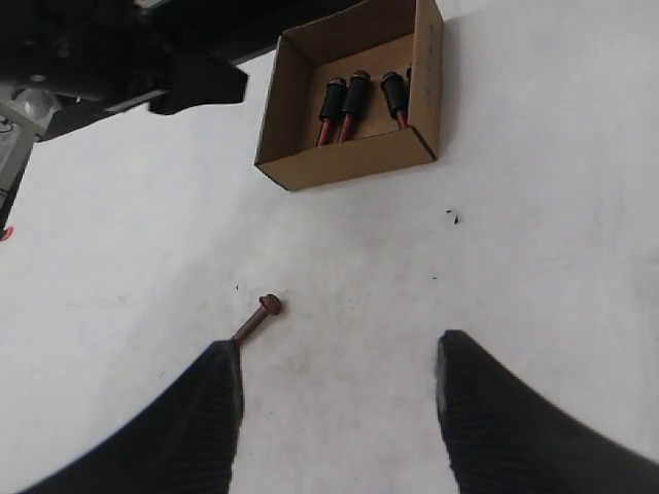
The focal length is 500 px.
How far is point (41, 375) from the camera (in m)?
0.565
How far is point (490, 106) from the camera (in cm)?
40.5
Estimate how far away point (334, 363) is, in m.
0.381
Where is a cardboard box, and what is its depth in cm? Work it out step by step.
Location: (378, 36)
Opposite edges: (269, 95), (440, 95)
Span in pixels = 440 − 269 = 171 px
True span ≈ 15.7 cm
Distance from the camera = focal length × true span ÷ span in pixels = 500 × 15.7 ÷ 171 = 45.9 cm
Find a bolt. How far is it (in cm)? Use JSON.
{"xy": [271, 304], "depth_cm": 42.1}
